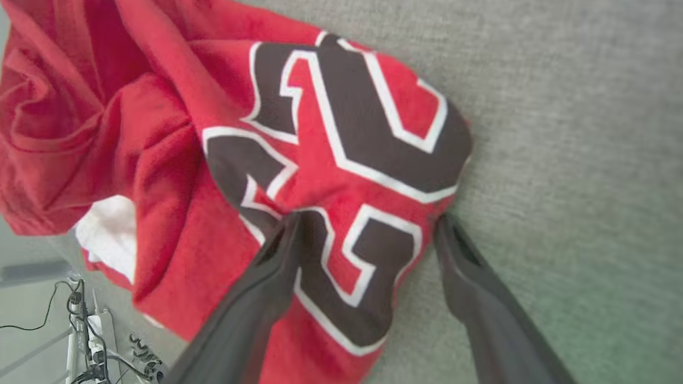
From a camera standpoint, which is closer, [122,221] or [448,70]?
[448,70]

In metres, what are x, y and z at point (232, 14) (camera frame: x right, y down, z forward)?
(-0.047, -0.077, 0.144)

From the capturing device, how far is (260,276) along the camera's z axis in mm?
79

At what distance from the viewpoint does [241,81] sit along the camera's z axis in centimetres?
12.3

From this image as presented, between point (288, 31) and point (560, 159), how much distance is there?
0.106 meters

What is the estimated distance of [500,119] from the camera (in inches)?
3.66

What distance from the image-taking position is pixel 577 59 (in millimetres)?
82

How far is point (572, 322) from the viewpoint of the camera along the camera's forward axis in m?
0.084

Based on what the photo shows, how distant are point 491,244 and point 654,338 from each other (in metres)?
0.046

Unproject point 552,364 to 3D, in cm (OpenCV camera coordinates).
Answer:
(4.0, 3.3, 5.7)

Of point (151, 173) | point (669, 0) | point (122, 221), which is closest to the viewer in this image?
point (669, 0)

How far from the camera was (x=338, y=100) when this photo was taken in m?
0.100

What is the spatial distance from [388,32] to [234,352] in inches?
4.14

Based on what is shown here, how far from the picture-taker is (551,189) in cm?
8.6

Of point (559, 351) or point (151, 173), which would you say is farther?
point (151, 173)

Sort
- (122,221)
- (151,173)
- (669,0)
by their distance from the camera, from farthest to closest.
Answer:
(122,221)
(151,173)
(669,0)

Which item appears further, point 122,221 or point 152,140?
point 122,221

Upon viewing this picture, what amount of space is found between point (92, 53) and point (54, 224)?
0.257 feet

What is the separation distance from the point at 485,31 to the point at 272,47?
0.070m

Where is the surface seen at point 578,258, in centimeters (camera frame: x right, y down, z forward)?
(6.5, 1.8, 8.3)

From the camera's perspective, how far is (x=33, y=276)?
0.893 m

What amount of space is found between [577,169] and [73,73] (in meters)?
0.192

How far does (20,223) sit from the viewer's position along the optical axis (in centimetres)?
14.6
